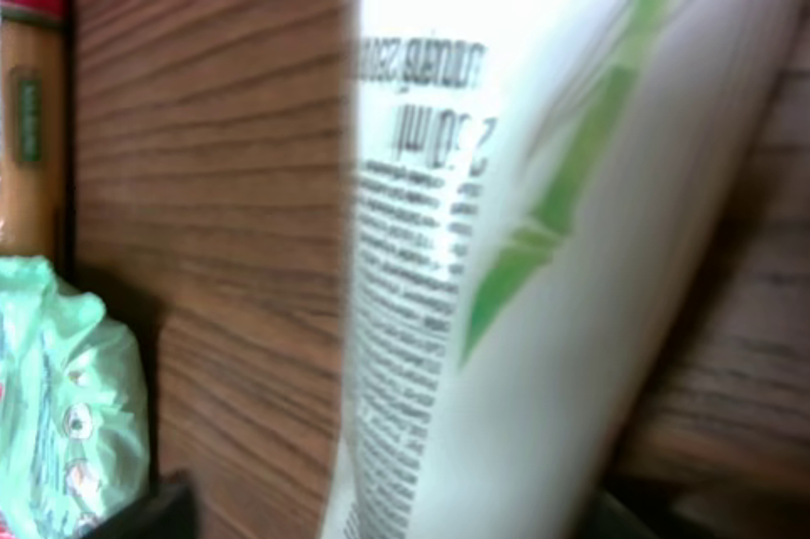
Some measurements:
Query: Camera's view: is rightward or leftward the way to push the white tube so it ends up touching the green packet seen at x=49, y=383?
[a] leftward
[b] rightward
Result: a
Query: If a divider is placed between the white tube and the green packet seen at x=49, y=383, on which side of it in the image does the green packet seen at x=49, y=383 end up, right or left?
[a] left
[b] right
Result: a
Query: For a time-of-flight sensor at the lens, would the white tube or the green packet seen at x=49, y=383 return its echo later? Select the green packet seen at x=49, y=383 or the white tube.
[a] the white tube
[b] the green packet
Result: b
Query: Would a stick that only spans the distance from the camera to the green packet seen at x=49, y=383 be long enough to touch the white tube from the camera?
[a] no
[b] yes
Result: b
